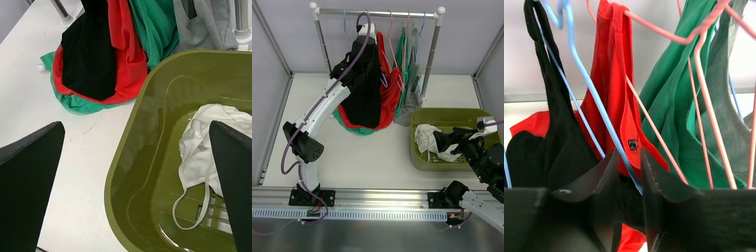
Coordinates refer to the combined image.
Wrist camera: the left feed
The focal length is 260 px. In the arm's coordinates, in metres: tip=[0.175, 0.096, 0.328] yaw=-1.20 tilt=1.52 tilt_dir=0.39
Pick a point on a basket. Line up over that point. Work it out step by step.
Basket: at (117, 161)
Spot straight below the gripper: (196, 222)
Gap right in the image ~ -0.071 m
Gap up in the image ~ 0.048 m
Image right, in the arm's axes = (cos(yaw), sin(yaw)) = (cos(-1.20), sin(-1.20)) = (0.362, -0.932)
Image up, in the arm's axes = (-sin(yaw), cos(yaw)) = (0.932, 0.362)
Move = gap right * image right + gap up * image up = -0.071 * (0.362, -0.932) + 0.048 * (0.932, 0.362) = (0.019, 0.084) m
Goal = tip + move = (0.175, 0.096) + (0.019, 0.084) = (0.194, 0.180) m
Distance to move = sqrt(0.019**2 + 0.084**2) = 0.086 m
Already lined up (within 0.02 m)? 0.086 >= 0.02, so no
